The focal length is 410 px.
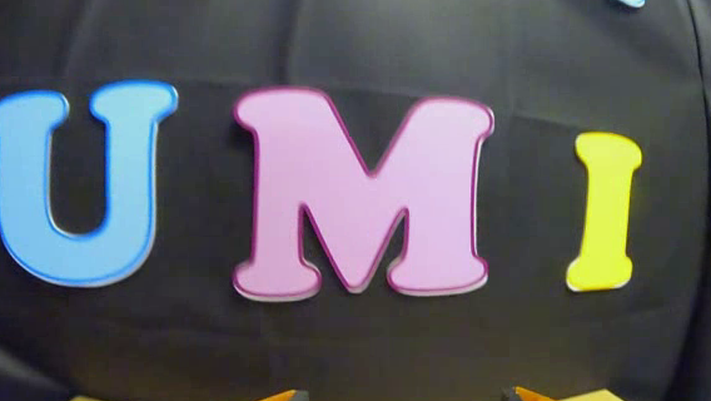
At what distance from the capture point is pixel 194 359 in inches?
21.36

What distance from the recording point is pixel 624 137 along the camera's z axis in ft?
1.955

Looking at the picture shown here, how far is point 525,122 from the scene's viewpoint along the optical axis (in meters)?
0.565

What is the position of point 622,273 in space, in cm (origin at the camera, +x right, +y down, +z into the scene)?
(48.7, 15.2, 61.9)

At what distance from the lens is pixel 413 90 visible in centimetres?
53.5

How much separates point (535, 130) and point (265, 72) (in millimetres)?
403

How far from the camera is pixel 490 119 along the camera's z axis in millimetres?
551

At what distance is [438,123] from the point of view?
0.534 meters

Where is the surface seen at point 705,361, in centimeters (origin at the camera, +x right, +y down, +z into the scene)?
(79.0, 42.4, 59.7)

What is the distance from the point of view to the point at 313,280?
536 millimetres

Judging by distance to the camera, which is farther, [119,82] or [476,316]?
[476,316]

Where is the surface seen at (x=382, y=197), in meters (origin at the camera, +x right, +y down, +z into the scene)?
(0.035, -0.005, 0.532)

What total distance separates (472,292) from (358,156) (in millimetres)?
284

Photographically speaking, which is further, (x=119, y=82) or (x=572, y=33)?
(x=572, y=33)

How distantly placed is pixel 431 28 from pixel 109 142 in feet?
1.595

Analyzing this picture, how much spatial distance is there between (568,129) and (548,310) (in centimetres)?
34.4

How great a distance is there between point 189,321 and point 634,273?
2.531ft

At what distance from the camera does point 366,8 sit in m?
0.520

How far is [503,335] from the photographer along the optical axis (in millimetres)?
596

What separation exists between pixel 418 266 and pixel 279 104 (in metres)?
0.310

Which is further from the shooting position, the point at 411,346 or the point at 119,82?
the point at 411,346
